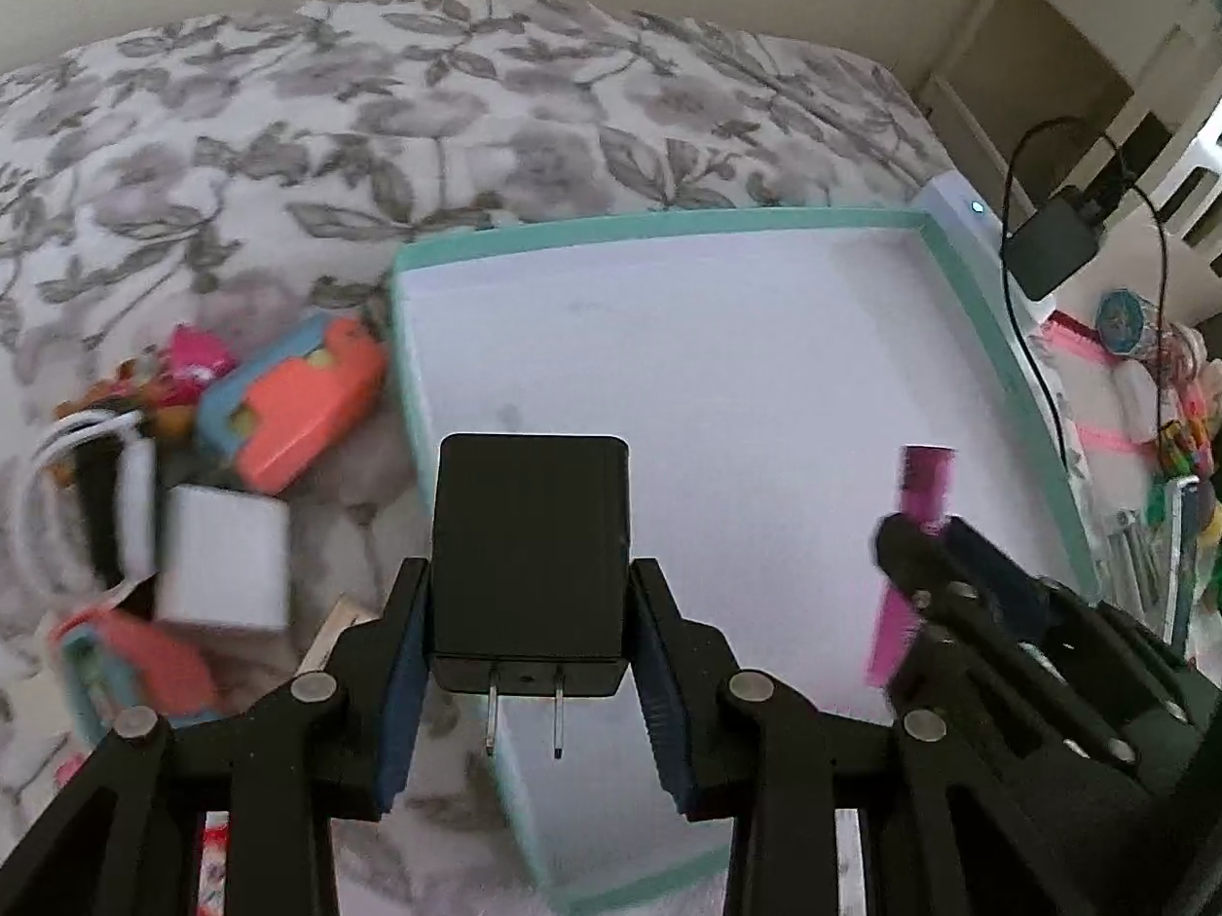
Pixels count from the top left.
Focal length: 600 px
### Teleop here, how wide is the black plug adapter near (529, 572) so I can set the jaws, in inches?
Close to 1.5 in.

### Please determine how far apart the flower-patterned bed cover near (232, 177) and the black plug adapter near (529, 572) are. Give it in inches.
Estimated: 10.0 in.

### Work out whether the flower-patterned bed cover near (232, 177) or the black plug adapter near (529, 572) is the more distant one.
The flower-patterned bed cover is the farther one.

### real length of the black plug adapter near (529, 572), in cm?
Around 5.4 cm, longest side.

